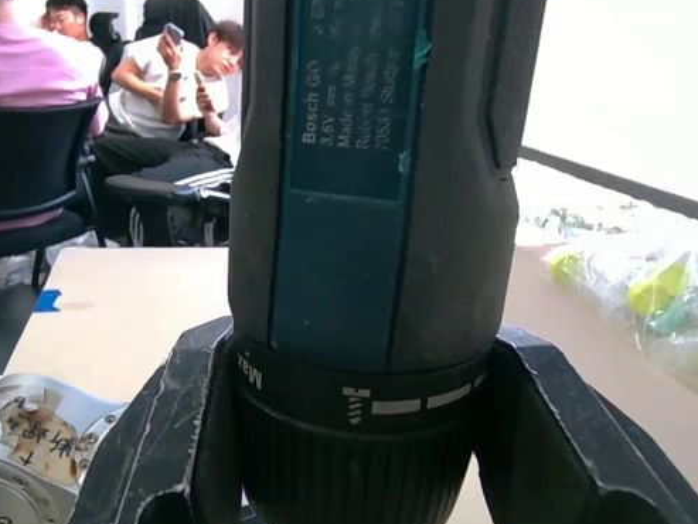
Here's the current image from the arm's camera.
In camera coordinates, the barrel near (370,215) has a depth of 0.063 m.
The distance from the camera to the spot at (363,466) comes out to 0.073 m.
Between the spot at (309,80) and the spot at (453,486), the one that comes first in depth is the spot at (309,80).
The direct distance between the spot at (309,80) and the barrel near (370,215) works out to 0.016 m.
The range from the camera to the spot at (312,334) is 0.067 m.
The range from the camera to the spot at (370,225) is 0.063 m.
The camera sees the spot at (358,106) at a depth of 0.061 m.
